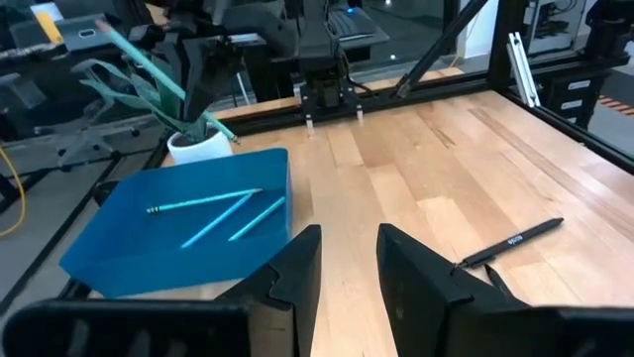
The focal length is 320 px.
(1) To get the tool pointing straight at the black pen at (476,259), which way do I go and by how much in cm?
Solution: Needs 16 cm right and 14 cm down to point at the black pen at (476,259).
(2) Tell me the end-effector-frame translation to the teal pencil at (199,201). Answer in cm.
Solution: The TCP reaches the teal pencil at (199,201) after a tool-frame translation of 20 cm left, 15 cm down and 37 cm forward.
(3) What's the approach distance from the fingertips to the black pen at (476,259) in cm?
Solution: 20 cm.
